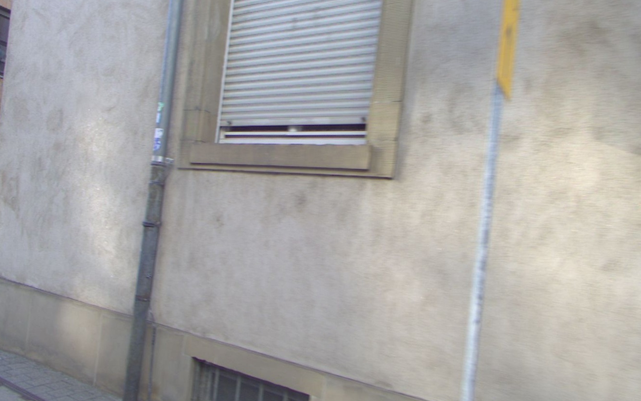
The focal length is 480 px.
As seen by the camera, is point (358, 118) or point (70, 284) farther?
point (70, 284)

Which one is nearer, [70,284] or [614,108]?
[614,108]

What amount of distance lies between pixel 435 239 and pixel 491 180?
45 cm

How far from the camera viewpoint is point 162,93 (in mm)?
3512

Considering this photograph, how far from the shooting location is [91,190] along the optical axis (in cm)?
404

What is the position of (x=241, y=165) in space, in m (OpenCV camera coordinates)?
(-0.54, -0.23, 3.25)

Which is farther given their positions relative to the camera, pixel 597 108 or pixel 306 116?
pixel 306 116

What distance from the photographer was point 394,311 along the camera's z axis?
264 centimetres

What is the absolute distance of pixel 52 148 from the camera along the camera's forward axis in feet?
14.4

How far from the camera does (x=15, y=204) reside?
457 cm

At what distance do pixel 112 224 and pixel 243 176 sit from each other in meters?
1.38

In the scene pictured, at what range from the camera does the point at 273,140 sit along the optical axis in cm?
344

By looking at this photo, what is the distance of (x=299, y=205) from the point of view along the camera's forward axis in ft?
9.91

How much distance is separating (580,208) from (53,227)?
13.6 feet

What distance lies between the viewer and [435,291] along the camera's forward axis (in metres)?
2.57

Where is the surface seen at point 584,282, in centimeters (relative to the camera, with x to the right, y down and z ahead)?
(123, 37, 228)

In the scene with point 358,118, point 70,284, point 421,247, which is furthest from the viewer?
point 70,284

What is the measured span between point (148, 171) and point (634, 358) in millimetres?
3284

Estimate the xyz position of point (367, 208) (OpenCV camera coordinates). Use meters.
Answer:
(0.27, 0.05, 2.82)

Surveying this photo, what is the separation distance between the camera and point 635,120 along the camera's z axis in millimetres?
2262

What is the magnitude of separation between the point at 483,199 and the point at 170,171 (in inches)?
88.8

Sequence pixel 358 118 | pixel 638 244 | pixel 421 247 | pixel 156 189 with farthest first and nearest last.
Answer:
pixel 156 189 → pixel 358 118 → pixel 421 247 → pixel 638 244

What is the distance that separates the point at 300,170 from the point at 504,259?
1295 millimetres
